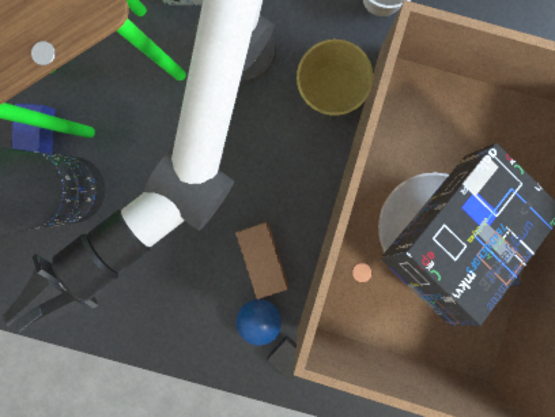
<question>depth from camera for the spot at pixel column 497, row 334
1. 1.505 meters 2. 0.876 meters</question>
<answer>2.</answer>
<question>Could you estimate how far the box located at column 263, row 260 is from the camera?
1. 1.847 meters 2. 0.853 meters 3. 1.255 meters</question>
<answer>2.</answer>
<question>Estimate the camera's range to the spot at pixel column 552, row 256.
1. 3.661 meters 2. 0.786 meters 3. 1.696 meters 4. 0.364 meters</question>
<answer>2.</answer>
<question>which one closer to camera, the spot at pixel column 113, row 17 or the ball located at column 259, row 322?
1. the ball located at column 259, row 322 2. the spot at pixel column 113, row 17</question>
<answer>2.</answer>
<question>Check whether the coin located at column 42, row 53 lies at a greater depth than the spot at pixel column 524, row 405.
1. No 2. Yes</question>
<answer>1.</answer>
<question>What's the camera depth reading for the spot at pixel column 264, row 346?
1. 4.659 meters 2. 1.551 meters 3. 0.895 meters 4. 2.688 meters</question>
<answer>3.</answer>
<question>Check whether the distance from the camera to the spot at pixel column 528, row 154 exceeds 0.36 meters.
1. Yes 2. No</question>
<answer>1.</answer>
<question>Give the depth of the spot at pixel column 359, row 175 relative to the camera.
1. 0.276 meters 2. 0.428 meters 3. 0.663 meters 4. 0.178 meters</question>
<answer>3.</answer>
